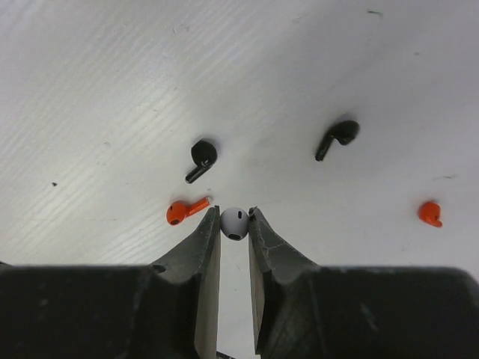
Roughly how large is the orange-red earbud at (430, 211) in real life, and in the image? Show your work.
Actual size ≈ 1.8 cm
Edges: (430, 202), (430, 224)
Size in pixels = 224 - 202 = 22 px
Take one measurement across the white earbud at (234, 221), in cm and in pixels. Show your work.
Actual size ≈ 1.5 cm
Edges: (234, 207), (234, 239)
Size in pixels = 239 - 207 = 32 px
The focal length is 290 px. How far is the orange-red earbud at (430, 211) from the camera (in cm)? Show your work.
Distance = focal length · actual size / size in pixels = 290 · 1.8 / 22 = 23.7 cm
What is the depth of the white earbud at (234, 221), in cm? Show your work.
Distance = focal length · actual size / size in pixels = 290 · 1.5 / 32 = 13.6 cm
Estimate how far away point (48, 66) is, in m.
0.142
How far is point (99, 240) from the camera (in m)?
0.222
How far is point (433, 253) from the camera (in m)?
0.271
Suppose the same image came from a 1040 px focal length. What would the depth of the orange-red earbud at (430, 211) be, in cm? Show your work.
Distance = focal length · actual size / size in pixels = 1040 · 1.8 / 22 = 85.1 cm
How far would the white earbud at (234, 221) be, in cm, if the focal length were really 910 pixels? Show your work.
Distance = focal length · actual size / size in pixels = 910 · 1.5 / 32 = 42.7 cm
